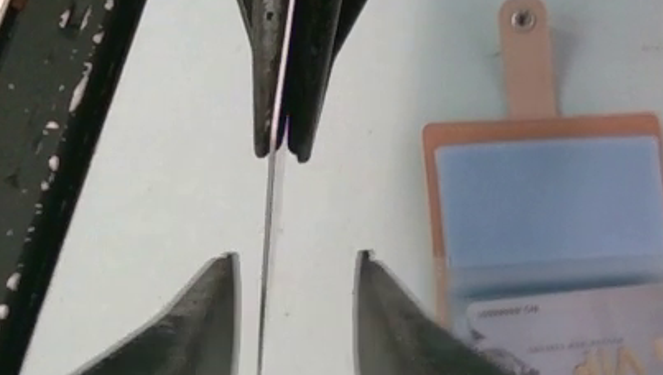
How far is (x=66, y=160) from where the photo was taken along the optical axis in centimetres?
30.9

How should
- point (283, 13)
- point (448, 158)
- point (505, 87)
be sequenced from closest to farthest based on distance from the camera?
point (283, 13) < point (448, 158) < point (505, 87)

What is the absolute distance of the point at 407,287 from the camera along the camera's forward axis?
30.2cm

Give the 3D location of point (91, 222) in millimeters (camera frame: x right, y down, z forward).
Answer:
(-104, 15, 303)

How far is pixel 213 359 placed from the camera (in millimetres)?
110

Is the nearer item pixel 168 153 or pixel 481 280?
pixel 481 280

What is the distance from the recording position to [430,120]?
0.324 meters

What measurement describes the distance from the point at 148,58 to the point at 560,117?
0.188 metres

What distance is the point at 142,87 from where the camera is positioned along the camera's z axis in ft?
1.054

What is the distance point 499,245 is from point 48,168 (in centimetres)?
19.6

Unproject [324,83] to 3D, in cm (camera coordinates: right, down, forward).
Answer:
(-0.2, -2.1, 14.7)

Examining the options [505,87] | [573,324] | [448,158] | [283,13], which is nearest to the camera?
[283,13]

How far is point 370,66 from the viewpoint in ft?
1.082

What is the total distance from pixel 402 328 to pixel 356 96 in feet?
0.752

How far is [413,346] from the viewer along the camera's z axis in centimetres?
9.8

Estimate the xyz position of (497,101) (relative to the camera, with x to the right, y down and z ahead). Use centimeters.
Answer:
(7.5, -3.9, 32.8)

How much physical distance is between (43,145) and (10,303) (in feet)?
0.229

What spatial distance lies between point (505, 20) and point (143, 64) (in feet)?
0.544

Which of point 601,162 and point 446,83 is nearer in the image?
point 601,162

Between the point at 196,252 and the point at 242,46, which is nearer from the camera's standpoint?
the point at 196,252

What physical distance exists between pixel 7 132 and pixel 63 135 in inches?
0.99

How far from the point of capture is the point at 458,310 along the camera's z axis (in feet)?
0.949

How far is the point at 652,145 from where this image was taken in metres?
0.310
